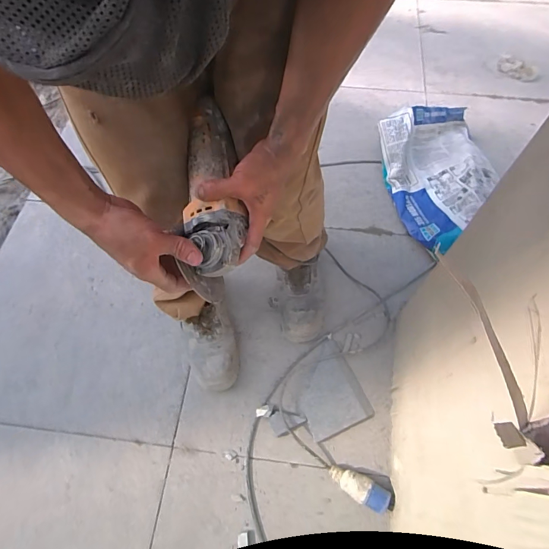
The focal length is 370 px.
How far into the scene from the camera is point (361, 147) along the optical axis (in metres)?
1.158

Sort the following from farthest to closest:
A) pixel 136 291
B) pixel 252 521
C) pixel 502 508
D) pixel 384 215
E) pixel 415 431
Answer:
1. pixel 384 215
2. pixel 136 291
3. pixel 252 521
4. pixel 415 431
5. pixel 502 508

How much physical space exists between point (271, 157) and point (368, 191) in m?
0.752

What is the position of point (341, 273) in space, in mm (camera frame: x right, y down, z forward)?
(177, -4, 969)

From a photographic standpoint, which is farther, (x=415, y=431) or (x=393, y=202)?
(x=393, y=202)

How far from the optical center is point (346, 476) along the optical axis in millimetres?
715

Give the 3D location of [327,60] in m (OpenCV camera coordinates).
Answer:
(0.050, -0.203, 0.353)

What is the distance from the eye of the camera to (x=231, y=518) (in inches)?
28.40

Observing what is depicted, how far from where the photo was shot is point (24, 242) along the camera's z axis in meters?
1.021

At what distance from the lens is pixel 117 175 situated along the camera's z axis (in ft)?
1.495

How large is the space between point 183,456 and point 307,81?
2.430 feet

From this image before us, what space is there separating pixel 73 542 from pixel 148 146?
0.760 meters

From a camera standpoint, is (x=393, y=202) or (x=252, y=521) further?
(x=393, y=202)

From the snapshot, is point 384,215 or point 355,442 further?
point 384,215

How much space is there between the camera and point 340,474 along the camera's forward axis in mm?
722

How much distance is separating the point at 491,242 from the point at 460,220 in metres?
0.509

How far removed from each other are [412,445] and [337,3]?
649 millimetres

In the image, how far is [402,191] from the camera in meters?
1.042

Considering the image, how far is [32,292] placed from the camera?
3.137ft

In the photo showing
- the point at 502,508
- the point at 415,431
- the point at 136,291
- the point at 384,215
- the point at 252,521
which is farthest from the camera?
the point at 384,215

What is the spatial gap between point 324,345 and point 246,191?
0.533 meters

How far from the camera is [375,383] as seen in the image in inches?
32.91

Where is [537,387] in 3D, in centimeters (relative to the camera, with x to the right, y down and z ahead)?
(24.2, 10.4, 34.1)
